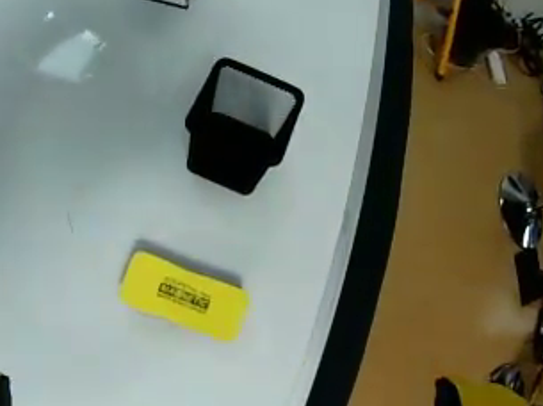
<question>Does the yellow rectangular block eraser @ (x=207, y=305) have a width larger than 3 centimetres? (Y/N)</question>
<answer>Y</answer>
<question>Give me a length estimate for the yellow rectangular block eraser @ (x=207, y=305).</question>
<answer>11.0 centimetres or so.</answer>
